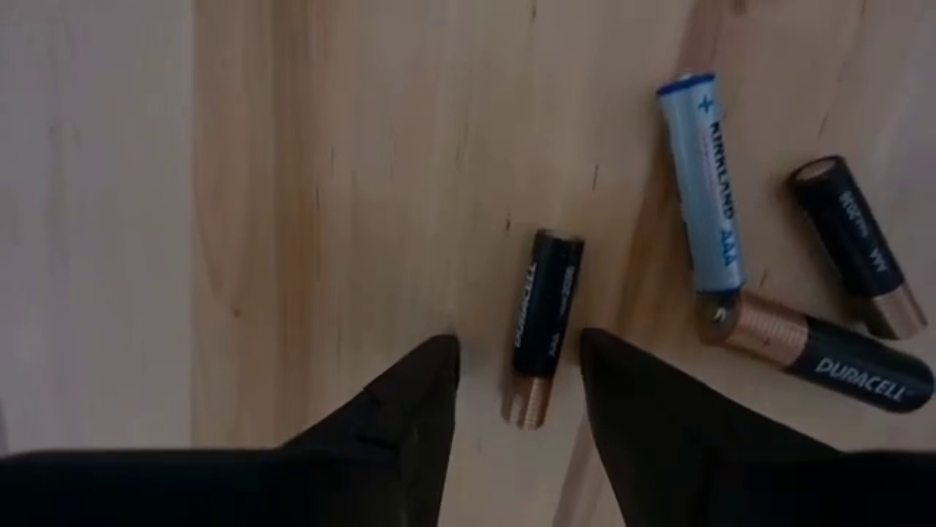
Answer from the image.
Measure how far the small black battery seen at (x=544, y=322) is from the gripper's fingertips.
1.3 centimeters
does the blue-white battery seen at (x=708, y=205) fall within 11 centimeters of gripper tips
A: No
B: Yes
B
